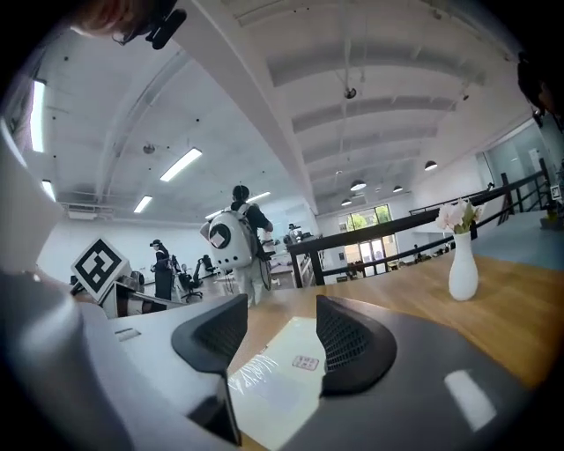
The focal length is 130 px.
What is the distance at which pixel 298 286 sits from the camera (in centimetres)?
90.3

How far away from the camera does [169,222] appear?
15.142 ft

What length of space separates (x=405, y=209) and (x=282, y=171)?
6.040 m

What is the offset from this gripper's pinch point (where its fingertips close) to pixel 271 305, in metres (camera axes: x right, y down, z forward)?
(-0.044, 0.330, 0.508)

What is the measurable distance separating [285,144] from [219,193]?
15.441ft

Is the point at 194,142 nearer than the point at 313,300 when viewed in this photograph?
No

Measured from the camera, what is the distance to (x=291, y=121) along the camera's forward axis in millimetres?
2643

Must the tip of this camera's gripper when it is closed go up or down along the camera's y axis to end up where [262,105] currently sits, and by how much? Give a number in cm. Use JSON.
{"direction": "up", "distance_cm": 106.1}

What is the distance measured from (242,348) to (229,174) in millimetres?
4761

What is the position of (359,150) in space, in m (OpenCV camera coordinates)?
(2.610, -2.636, 3.746)

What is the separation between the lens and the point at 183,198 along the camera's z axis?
15.315 ft

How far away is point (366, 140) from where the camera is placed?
3.441 metres

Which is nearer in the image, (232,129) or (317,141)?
(232,129)

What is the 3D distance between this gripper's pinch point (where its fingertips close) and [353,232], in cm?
81.9

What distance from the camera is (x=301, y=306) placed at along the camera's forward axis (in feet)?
1.790

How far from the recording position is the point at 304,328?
0.370m

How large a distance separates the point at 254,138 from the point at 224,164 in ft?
4.164

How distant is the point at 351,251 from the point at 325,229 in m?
1.818

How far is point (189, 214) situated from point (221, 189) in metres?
2.229

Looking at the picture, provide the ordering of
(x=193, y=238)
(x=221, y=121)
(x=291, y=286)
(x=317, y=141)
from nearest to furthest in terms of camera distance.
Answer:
(x=291, y=286), (x=221, y=121), (x=317, y=141), (x=193, y=238)

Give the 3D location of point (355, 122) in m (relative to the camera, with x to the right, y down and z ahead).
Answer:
(1.954, -2.821, 2.751)

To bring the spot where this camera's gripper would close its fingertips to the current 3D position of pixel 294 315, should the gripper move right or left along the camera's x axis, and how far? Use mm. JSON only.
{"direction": "right", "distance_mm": 57}

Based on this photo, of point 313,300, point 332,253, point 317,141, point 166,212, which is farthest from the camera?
point 332,253

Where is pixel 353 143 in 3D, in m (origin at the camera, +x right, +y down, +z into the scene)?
(2.318, -2.771, 3.599)

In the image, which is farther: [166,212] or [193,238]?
[193,238]

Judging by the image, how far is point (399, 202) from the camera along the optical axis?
204.76 inches

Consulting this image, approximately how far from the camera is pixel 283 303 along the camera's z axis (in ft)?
1.998
